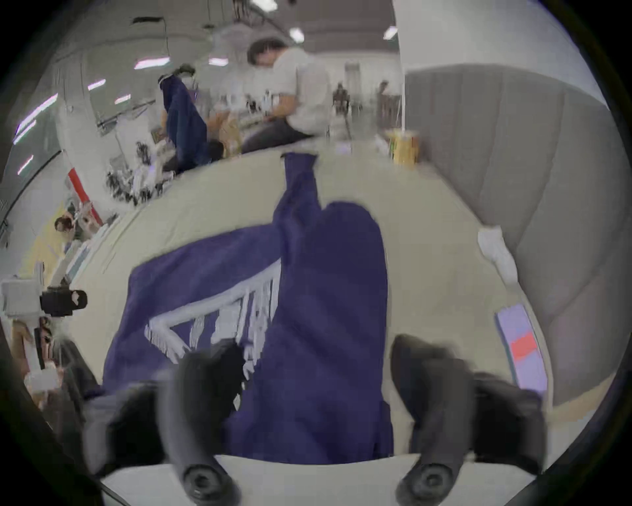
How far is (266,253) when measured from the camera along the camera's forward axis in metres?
0.330

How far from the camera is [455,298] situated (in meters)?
0.230

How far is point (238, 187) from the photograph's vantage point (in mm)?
591

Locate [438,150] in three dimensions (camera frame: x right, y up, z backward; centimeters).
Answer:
(40.3, 33.9, -46.7)

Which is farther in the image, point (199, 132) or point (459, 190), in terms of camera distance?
point (199, 132)

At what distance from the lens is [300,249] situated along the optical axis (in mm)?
311

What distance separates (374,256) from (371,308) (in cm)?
9.2

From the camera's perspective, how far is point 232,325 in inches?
9.89

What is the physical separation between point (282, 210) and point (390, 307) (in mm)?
304

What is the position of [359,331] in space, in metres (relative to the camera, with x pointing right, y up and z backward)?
(0.055, -0.097, -0.219)

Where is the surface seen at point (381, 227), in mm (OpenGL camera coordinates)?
(131, 51, -356)

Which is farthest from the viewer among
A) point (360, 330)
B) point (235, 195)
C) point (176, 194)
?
point (176, 194)

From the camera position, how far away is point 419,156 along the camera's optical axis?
56.9 centimetres

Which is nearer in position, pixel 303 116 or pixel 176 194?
pixel 176 194

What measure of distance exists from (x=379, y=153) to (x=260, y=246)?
641 mm

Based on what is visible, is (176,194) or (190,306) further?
(176,194)

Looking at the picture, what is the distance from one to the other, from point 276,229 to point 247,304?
16.1 centimetres

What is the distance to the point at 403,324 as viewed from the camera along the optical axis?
0.728ft

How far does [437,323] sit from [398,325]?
5.9cm

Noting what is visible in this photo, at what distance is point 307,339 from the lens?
21.7 centimetres

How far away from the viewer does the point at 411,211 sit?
385 mm

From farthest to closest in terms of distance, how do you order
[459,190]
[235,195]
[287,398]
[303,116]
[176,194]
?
[303,116], [176,194], [235,195], [459,190], [287,398]

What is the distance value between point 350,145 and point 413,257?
728 millimetres
